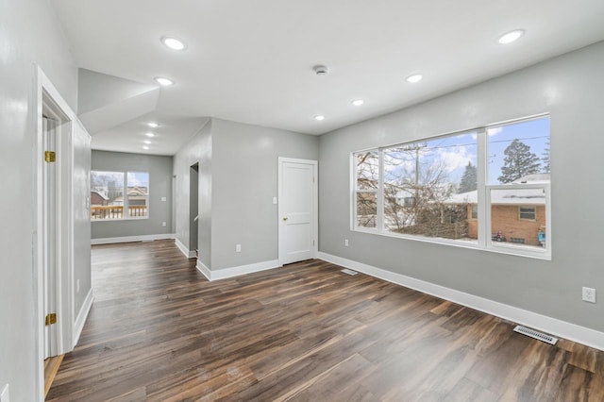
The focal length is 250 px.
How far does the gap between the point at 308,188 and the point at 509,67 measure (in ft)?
11.6

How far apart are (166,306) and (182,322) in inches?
21.4

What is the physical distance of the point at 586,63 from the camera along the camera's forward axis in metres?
2.26

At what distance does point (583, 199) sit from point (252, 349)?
329 centimetres

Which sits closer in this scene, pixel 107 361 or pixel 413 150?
pixel 107 361

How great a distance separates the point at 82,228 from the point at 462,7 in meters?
4.03

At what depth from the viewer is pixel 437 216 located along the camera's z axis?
3496mm

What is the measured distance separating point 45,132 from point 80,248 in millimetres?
1226

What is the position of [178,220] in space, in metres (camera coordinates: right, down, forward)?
(-3.33, 0.52, 6.81)

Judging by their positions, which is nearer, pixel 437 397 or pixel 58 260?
pixel 437 397

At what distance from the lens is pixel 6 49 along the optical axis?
3.58 ft

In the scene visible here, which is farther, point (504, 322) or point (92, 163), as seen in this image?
point (92, 163)

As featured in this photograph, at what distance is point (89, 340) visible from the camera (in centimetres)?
240

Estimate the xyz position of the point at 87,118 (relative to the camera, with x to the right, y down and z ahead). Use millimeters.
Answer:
(-2302, -885, 2703)

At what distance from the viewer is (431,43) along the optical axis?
219 centimetres

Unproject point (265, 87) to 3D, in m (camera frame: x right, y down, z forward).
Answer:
(-0.44, -1.37, 3.04)

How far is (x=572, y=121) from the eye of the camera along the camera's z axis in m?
2.33

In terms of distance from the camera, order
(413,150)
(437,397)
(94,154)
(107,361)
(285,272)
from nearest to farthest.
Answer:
1. (437,397)
2. (107,361)
3. (413,150)
4. (285,272)
5. (94,154)

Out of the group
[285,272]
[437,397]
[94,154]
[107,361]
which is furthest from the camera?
[94,154]

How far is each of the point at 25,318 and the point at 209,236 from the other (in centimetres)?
289

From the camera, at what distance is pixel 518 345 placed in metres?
2.27

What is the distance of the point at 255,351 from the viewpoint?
7.31ft

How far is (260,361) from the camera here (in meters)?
2.09
